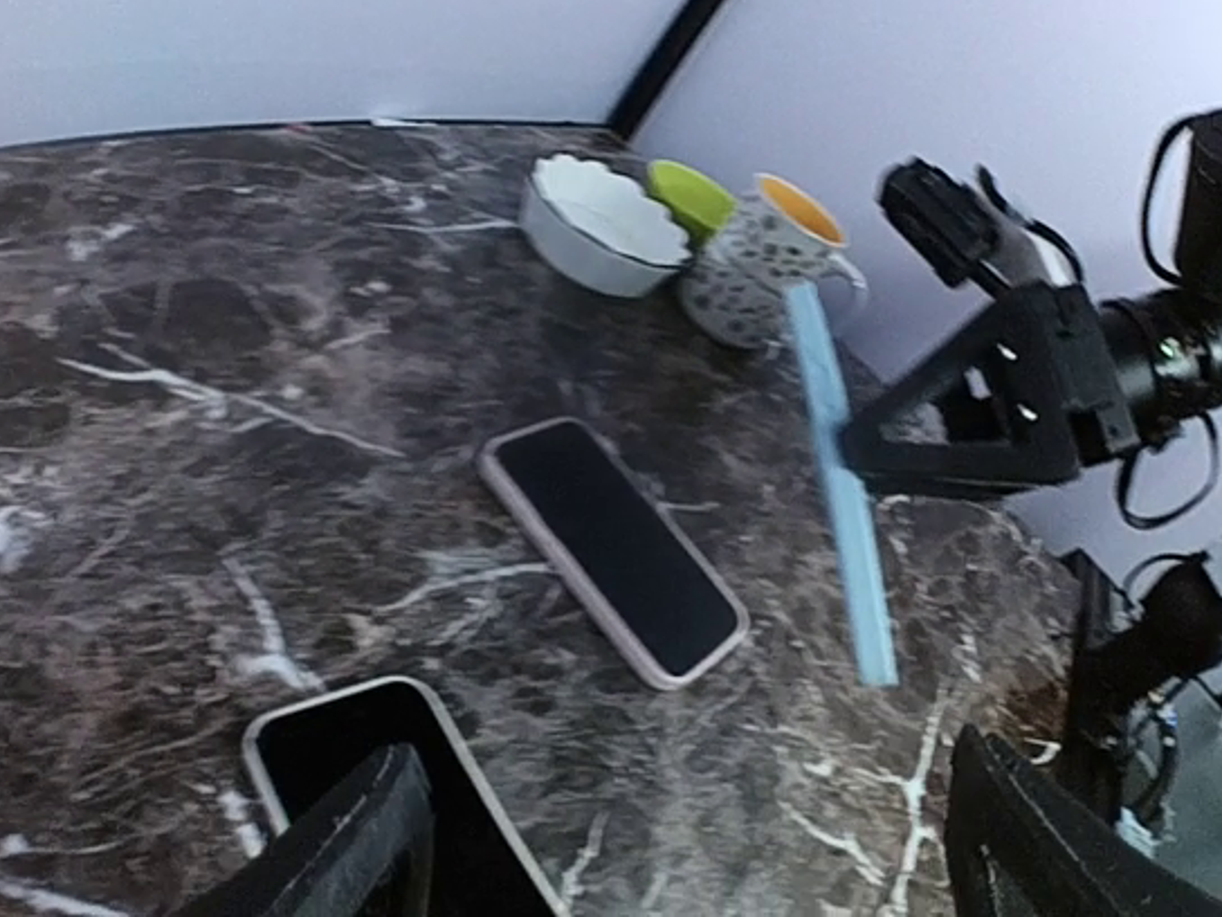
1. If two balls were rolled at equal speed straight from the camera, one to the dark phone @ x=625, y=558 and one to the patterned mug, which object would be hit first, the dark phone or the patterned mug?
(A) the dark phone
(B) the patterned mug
(A) the dark phone
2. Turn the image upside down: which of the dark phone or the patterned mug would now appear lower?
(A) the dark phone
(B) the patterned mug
(B) the patterned mug
